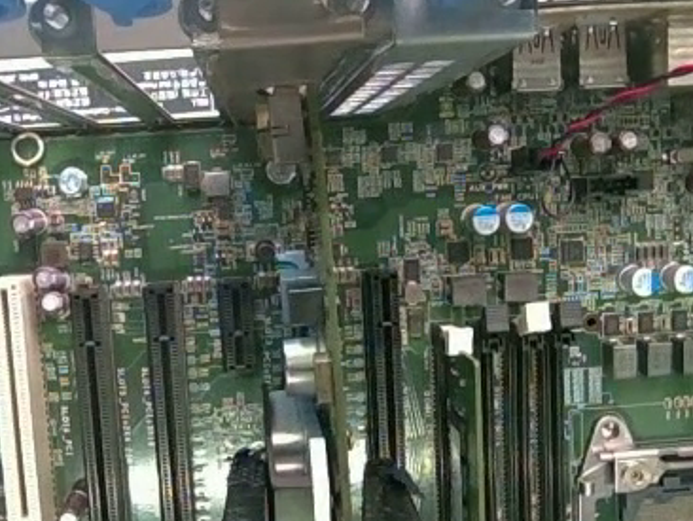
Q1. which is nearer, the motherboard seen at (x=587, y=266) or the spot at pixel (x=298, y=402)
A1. The spot at pixel (x=298, y=402)

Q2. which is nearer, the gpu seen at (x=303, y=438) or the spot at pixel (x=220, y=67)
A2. The spot at pixel (x=220, y=67)

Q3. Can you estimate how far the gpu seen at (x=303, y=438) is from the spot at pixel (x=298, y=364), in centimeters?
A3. 1.7cm

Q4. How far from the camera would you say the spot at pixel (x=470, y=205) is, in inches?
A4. 8.6in

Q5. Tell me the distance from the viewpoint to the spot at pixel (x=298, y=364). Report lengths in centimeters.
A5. 15.8cm

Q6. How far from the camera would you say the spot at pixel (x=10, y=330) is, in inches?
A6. 7.7in

